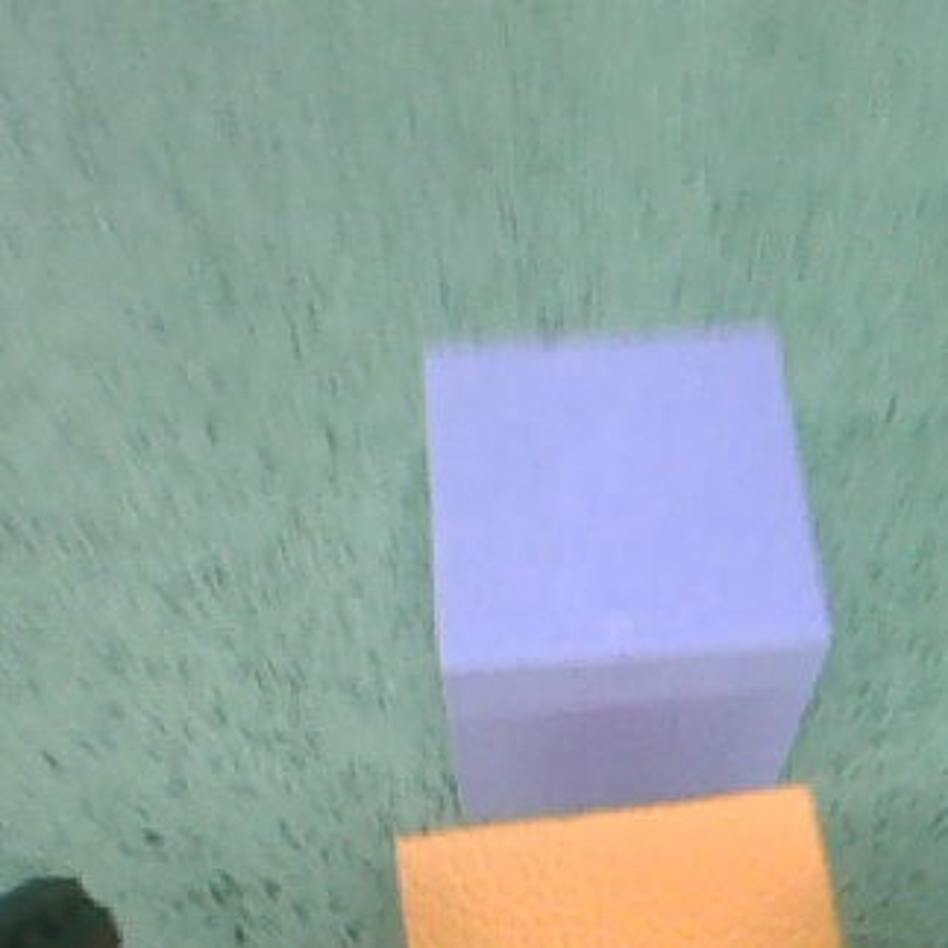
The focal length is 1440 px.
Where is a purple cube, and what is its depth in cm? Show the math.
Position in the image: (623, 544)
Edge pixels: (434, 585), (818, 558)
Size in the image = √((818 − 434)² + (585 − 558)²) = 385 px
Actual size ≈ 6.0 cm
Distance from the camera = focal length × actual size / size in the image = 1440 × 6.0 / 385 = 22.4 cm
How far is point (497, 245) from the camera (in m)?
0.332
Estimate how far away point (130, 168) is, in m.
0.339
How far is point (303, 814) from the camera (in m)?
0.266
